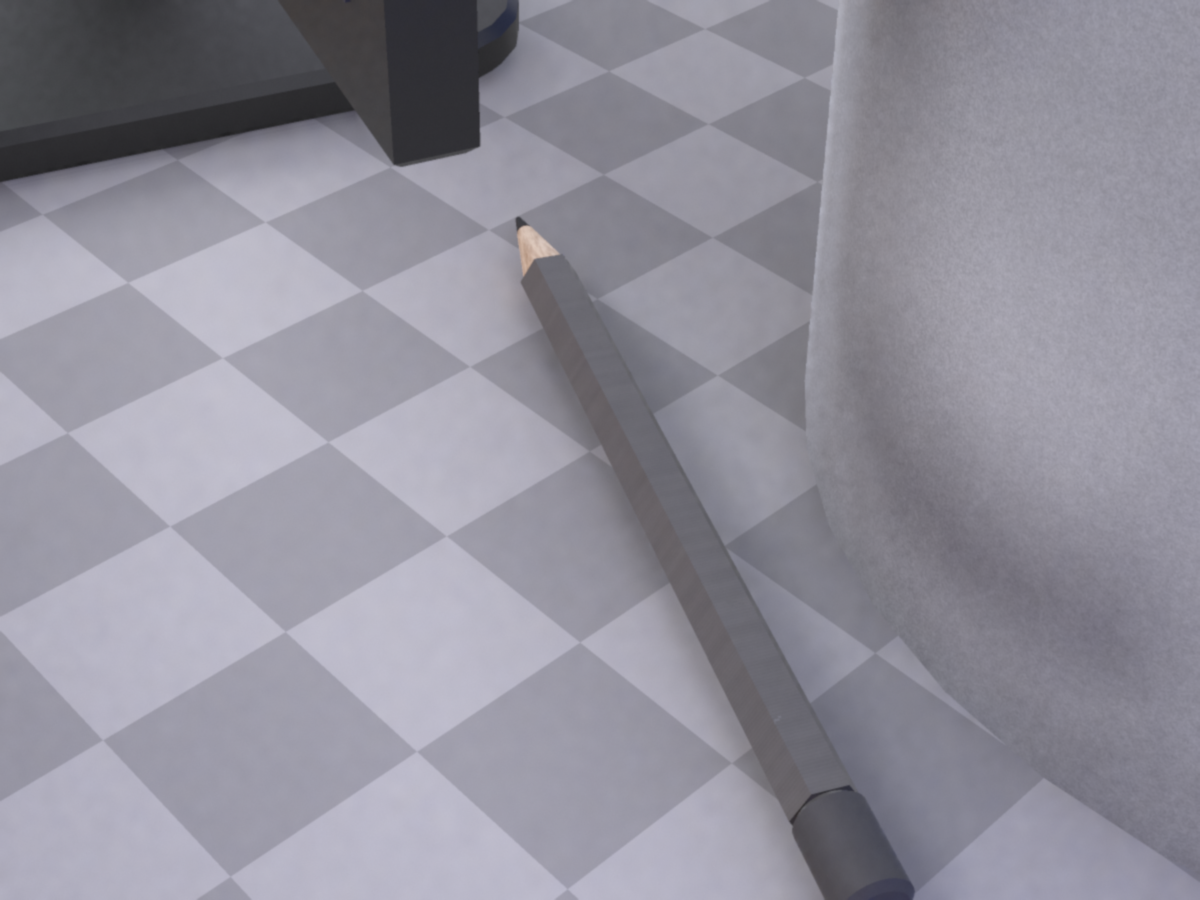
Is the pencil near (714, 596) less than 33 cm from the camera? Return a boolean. true
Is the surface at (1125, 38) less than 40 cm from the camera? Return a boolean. true
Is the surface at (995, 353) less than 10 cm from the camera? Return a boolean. false
